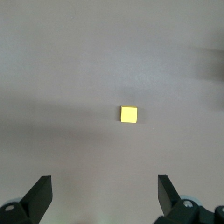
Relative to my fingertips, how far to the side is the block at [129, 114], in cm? right: 5.4
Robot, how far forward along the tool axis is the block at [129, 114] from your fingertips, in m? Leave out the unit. 0.423
